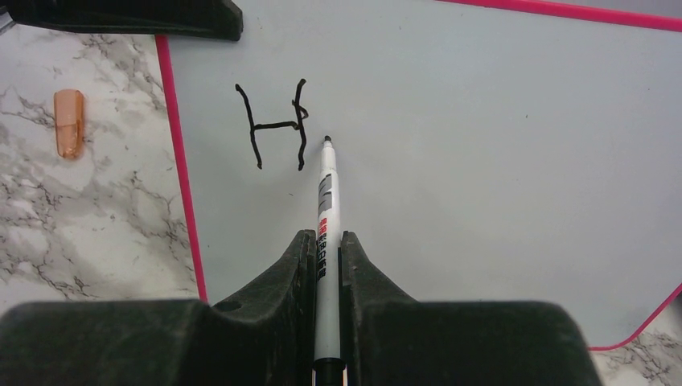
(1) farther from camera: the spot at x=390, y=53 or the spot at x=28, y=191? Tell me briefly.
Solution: Probably the spot at x=28, y=191.
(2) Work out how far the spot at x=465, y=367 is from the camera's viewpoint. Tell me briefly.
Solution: Roughly 30 mm from the viewpoint.
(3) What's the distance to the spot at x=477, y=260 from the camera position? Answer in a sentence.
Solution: Its depth is about 274 mm.
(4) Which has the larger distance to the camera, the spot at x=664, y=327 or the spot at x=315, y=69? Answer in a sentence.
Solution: The spot at x=664, y=327 is farther.
